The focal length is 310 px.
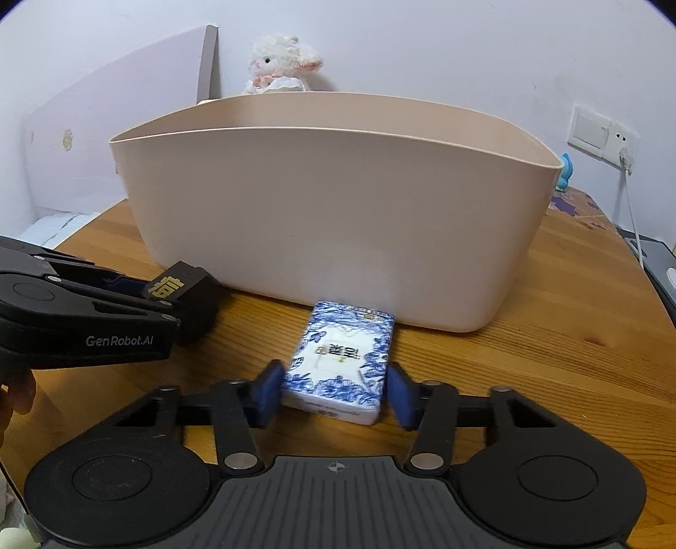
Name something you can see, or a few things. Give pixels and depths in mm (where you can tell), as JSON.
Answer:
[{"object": "blue figurine", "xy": [565, 171]}, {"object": "white cable", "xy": [632, 219]}, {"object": "tub", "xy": [330, 219], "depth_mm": 148}, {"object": "black box", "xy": [186, 291], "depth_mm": 173}]

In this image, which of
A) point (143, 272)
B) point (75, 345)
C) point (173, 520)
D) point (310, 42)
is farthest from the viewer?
point (310, 42)

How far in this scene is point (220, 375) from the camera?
0.169 meters

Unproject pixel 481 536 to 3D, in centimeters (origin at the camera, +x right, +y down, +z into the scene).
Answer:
(2.3, 3.9, 3.6)

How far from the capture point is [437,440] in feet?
0.216

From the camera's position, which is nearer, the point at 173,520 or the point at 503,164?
the point at 173,520

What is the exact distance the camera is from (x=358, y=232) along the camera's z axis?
149mm

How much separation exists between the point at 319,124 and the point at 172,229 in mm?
199

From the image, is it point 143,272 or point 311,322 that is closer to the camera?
point 311,322

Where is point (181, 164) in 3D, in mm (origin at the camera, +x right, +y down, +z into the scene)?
(-84, -72, 146)

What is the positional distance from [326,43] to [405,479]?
0.700 meters

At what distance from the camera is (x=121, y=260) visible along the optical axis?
254 mm

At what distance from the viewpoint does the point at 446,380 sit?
168 millimetres

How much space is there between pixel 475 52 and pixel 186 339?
635 millimetres

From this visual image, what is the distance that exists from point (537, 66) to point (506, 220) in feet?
1.817

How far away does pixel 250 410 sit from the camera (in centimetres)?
9.3

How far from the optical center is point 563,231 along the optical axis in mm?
325

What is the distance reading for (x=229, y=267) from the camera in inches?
7.66
